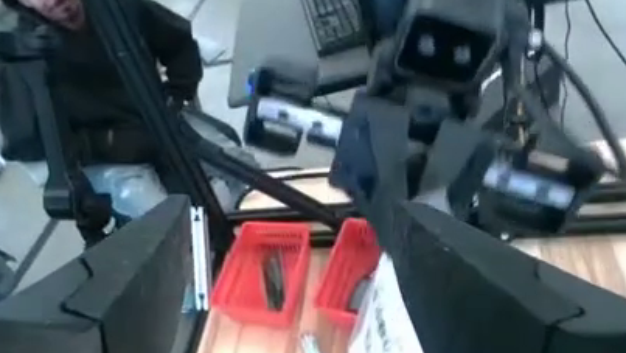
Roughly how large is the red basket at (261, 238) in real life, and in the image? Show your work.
Real span ≈ 15.4 cm
Edge pixels: (250, 322), (273, 222)
Span in the image = √((273 - 250)² + (322 - 222)²) = 103 px
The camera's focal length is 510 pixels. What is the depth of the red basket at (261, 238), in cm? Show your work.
Depth = focal length × real span / span in the image = 510 × 15.4 / 103 = 76.3 cm
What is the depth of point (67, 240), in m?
2.38
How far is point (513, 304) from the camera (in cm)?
6.4
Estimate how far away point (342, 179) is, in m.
0.28
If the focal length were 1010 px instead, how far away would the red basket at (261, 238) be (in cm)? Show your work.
Depth = focal length × real span / span in the image = 1010 × 15.4 / 103 = 151.0 cm
